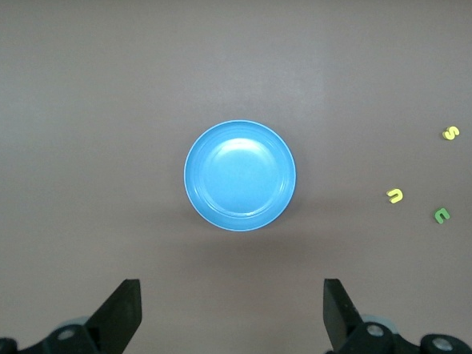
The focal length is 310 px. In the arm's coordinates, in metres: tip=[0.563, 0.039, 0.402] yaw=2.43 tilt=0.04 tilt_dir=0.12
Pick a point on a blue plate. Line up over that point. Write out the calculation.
Blue plate: pixel (240, 174)
Spot straight below the gripper: (253, 176)
Gap right in the image ≈ -0.024 m
Gap up in the image ≈ 0.003 m
Image right, in the arm's axes = (cos(yaw), sin(yaw)) = (cos(2.43), sin(2.43)) = (-0.757, 0.653)
Image up, in the arm's axes = (-sin(yaw), cos(yaw)) = (-0.653, -0.757)
Move = gap right × image right + gap up × image up = -0.024 × (-0.757, 0.653) + 0.003 × (-0.653, -0.757) = (0.016, -0.018) m
New position = tip + move = (0.563, 0.039) + (0.016, -0.018) = (0.579, 0.021) m
Length of the move = √(0.016² + (-0.018)²) = 0.024 m
Lined up to begin with (within 0.02 m)? 0.024 ≥ 0.02, so no
